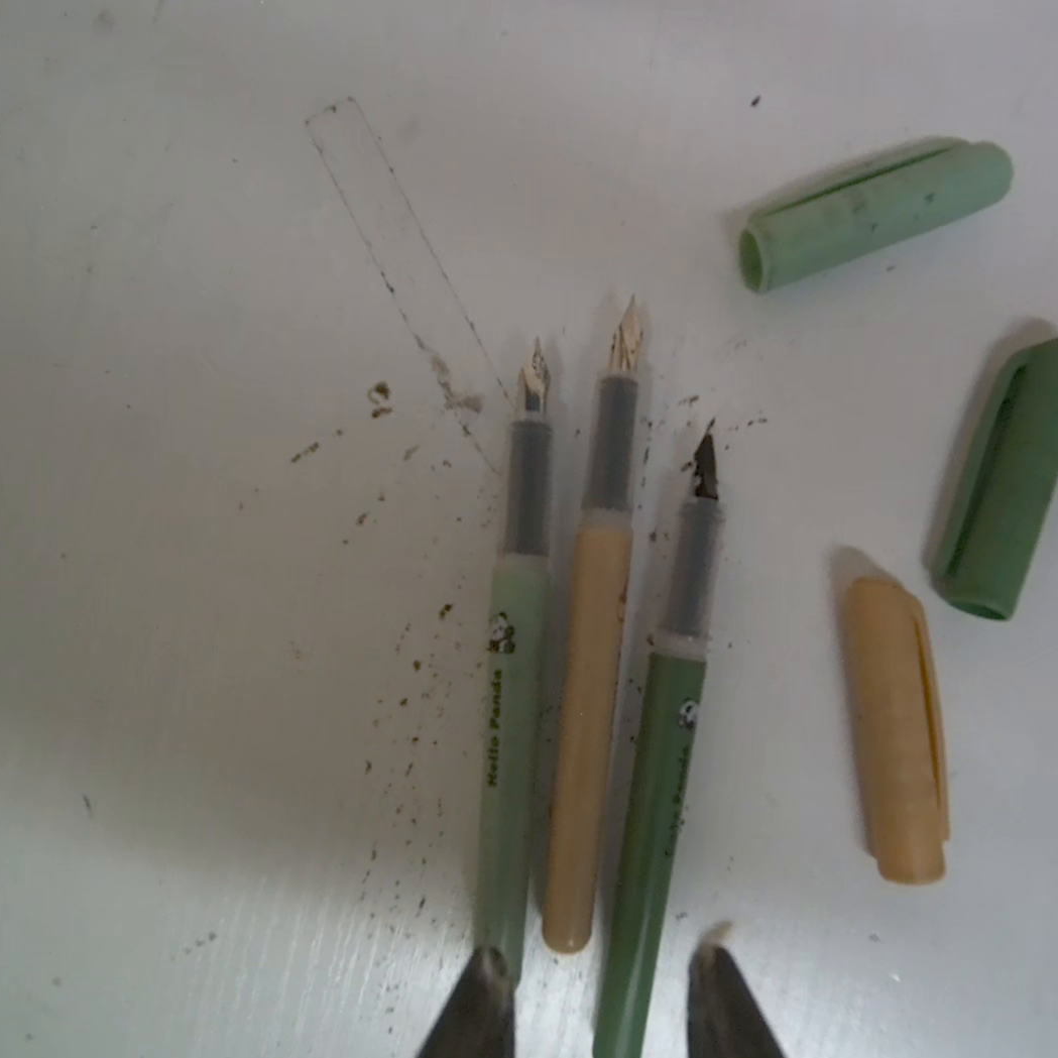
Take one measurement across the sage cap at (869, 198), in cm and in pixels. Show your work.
Physical size ≈ 1.8 cm
Edge pixels: (857, 167), (888, 246)
Size in pixels = √((888 - 857)² + (246 - 167)²) = 85 px
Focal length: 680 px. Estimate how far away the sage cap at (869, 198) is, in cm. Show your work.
Distance from the camera = focal length · physical size / size in pixels = 680 · 1.8 / 85 = 14.4 cm
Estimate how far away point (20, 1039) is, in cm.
13.7
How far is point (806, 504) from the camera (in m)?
0.146
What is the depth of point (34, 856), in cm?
13.8
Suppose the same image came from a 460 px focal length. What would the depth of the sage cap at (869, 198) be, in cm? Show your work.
Distance from the camera = focal length · physical size / size in pixels = 460 · 1.8 / 85 = 9.7 cm
